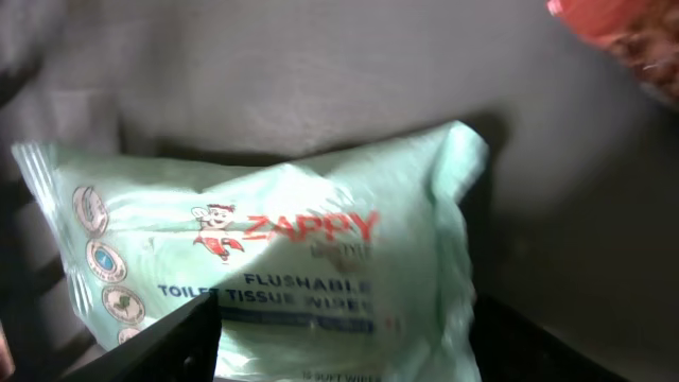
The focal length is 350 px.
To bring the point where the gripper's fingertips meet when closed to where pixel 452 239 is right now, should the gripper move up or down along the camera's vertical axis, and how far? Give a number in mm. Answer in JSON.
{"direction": "up", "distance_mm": 23}

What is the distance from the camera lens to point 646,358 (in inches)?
3.75

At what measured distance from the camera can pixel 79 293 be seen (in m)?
0.111

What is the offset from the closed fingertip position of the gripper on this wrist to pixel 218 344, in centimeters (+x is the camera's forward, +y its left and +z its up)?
(0.3, 3.5, -1.0)

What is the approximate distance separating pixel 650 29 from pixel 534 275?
0.210 ft

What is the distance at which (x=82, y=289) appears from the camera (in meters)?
0.110

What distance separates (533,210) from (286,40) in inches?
3.30

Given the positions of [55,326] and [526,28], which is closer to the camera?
[526,28]

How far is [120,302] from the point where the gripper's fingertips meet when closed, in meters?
0.067

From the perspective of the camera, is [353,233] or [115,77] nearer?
[353,233]

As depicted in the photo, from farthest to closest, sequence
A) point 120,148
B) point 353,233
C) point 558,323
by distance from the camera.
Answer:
point 120,148 > point 558,323 > point 353,233

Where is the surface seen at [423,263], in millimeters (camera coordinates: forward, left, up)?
(80, -19, -17)

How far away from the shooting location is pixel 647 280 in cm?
9.1

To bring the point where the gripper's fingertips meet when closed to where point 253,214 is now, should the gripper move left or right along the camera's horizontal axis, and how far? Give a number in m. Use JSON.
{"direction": "left", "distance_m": 0.020}

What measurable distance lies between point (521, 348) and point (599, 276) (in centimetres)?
4.4

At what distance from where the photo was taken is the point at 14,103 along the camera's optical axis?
12.2 cm

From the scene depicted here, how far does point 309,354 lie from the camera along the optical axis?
0.302 feet

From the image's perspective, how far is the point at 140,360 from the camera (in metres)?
0.063

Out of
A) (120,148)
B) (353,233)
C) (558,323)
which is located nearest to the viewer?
(353,233)

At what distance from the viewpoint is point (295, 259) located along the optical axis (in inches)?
3.20

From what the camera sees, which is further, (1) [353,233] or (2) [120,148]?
(2) [120,148]

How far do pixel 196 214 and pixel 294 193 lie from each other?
0.088 feet

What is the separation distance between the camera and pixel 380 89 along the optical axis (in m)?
0.096

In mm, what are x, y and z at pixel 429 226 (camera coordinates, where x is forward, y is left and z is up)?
(77, -19, -8)

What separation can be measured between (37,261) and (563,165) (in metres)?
0.186

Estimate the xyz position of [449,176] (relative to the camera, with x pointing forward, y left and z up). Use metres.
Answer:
(0.075, -0.023, 0.003)

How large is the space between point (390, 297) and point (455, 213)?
0.97 inches
